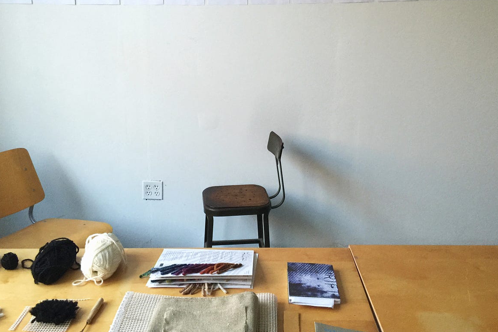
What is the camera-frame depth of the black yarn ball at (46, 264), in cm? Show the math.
Opposite edges: (31, 274), (78, 246)
True size across the line of sight ~ 15.6 cm
Size in the image = sqrt((78 - 31)**2 + (274 - 246)**2) = 55 px
Focal length ~ 410 px
Depth = focal length * true size / size in the image = 410 * 15.6 / 55 = 116.3 cm
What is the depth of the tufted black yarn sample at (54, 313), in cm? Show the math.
Opposite edges: (29, 311), (77, 312)
True size across the line of sight ~ 11.6 cm
Size in the image = sqrt((77 - 29)**2 + (312 - 311)**2) = 48 px
Depth = focal length * true size / size in the image = 410 * 11.6 / 48 = 99.1 cm
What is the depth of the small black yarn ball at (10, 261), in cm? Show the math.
Opposite edges: (0, 261), (19, 261)
True size across the line of sight ~ 5.6 cm
Size in the image = 19 - 0 = 19 px
Depth = focal length * true size / size in the image = 410 * 5.6 / 19 = 120.8 cm
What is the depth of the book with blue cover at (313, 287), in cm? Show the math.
Opposite edges: (287, 285), (337, 284)
True size across the line of sight ~ 13.5 cm
Size in the image = sqrt((337 - 287)**2 + (285 - 284)**2) = 50 px
Depth = focal length * true size / size in the image = 410 * 13.5 / 50 = 110.7 cm
